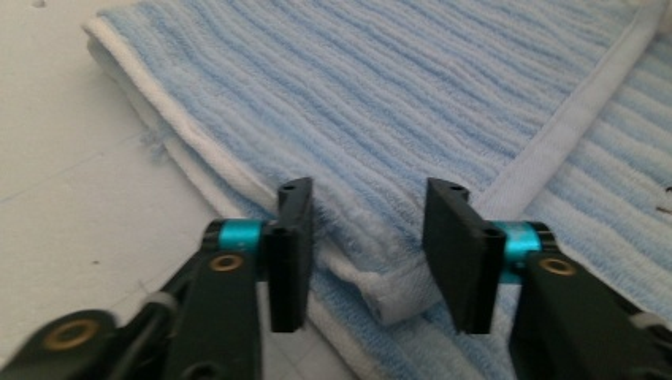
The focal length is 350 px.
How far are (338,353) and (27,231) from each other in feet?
0.351

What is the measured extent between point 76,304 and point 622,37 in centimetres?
28.7

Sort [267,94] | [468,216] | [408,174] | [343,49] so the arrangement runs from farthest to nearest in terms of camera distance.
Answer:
[343,49]
[267,94]
[408,174]
[468,216]

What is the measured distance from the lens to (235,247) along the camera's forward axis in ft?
0.240

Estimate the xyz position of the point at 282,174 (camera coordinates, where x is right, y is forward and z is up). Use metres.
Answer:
(-0.017, 0.111, 0.005)

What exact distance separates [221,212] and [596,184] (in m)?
0.150

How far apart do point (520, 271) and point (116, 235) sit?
0.118 metres

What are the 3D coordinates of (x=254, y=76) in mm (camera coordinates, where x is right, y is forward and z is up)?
(-37, 155, 51)

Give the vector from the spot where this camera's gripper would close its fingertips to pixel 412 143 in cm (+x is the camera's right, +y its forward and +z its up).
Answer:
(2.2, 2.9, 2.7)

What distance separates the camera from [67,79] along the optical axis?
151mm

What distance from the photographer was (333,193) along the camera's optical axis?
4.18 inches

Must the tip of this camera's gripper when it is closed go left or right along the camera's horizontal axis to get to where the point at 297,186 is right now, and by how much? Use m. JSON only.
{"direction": "left", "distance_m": 0.020}

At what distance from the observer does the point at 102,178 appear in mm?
124

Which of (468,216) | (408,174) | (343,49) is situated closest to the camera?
(468,216)

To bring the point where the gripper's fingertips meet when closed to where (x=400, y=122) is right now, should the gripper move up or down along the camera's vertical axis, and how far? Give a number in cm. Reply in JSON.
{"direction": "up", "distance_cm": 3.6}

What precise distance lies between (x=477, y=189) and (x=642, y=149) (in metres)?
0.098

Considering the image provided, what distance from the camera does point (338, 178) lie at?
0.120 meters

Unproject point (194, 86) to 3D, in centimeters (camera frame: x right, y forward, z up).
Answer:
(-6.1, 14.7, 4.5)

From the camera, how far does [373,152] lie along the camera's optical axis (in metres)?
0.138

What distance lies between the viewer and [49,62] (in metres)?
0.156

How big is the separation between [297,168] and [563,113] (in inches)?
5.09

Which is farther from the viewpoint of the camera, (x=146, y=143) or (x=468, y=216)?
(x=146, y=143)

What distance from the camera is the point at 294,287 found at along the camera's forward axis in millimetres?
71

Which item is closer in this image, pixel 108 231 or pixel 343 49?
pixel 108 231

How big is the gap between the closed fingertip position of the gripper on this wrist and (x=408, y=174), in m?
0.026

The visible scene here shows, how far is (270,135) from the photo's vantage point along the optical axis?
0.450 ft

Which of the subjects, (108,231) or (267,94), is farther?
(267,94)
